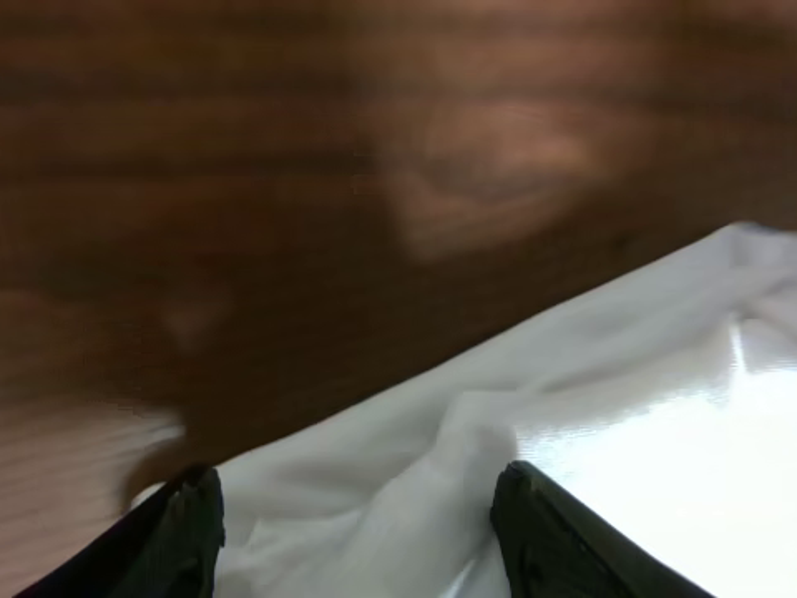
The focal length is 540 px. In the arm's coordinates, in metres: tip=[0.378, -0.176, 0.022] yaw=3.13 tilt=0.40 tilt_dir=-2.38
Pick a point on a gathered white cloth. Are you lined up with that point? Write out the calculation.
Gathered white cloth: pixel (683, 391)
Going straight down, the gripper lands at: (326, 439)
Offset right in the picture ~ 0.091 m
Offset up in the picture ~ 0.004 m
Picture right, in the arm's axes = (cos(yaw), sin(yaw)) = (cos(3.13), sin(3.13)) = (-1.000, 0.012)
Picture up, in the arm's axes = (-sin(yaw), cos(yaw)) = (-0.012, -1.000)
Move = offset right * picture right + offset up * picture up = 0.091 * (-1.000, 0.012) + 0.004 * (-0.012, -1.000) = (-0.091, -0.003) m
Target = tip + move = (0.378, -0.176) + (-0.091, -0.003) = (0.287, -0.179) m
Distance to move = sqrt((-0.091)**2 + (-0.003)**2) = 0.091 m
Lined up (within 0.02 m)? 0.091 >= 0.02, so no
